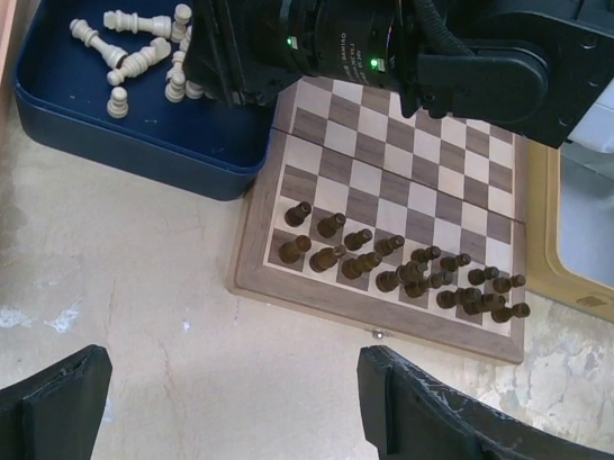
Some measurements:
The gap from the gripper tips to the blue tray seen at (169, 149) is around 23.7cm.
The straight-line distance between the gripper tips and the board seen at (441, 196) is 37.4cm.
